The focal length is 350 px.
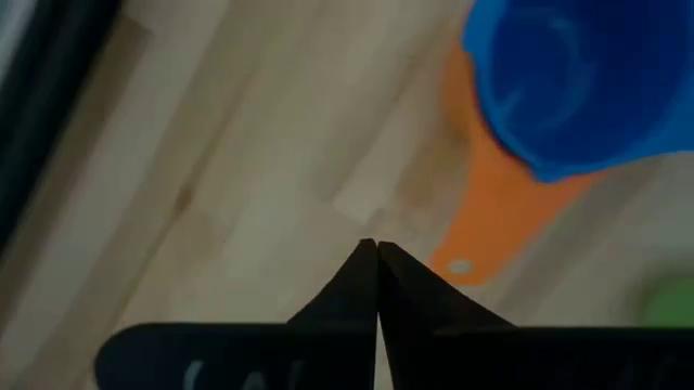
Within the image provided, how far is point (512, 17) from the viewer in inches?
6.46

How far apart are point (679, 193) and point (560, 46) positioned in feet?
0.377

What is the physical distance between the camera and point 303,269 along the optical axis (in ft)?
0.640

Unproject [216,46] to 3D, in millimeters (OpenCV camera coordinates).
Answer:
(-63, -72, 164)

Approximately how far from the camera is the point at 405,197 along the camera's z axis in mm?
188

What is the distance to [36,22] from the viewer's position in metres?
0.147

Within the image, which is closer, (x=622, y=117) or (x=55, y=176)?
(x=622, y=117)

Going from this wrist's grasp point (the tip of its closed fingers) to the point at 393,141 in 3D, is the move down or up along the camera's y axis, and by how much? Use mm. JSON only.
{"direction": "up", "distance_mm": 48}

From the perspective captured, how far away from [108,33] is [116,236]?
100mm

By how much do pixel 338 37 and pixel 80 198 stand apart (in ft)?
0.502

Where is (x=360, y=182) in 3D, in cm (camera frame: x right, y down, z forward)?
(0.6, -0.8, 18.5)

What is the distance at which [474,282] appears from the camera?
8.01 inches

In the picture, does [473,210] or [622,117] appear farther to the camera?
[473,210]

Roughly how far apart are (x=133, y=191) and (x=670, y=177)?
29.1cm

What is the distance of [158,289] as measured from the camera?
19.2cm

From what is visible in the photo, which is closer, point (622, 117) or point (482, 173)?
point (622, 117)

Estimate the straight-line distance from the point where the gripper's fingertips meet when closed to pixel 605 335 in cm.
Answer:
7.6

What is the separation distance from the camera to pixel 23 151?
16.2cm

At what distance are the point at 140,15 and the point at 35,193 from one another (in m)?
0.104

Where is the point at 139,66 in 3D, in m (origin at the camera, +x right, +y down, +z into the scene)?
(-0.099, -0.062, 0.164)

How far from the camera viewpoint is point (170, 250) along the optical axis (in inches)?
7.37

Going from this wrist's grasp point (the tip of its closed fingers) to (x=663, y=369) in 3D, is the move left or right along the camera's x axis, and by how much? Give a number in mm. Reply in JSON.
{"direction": "right", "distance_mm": 22}

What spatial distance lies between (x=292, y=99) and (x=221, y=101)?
0.034 m

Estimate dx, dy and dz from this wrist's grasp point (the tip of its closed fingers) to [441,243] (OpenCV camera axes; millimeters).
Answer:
(41, 6, 87)

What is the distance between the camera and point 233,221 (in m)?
0.186
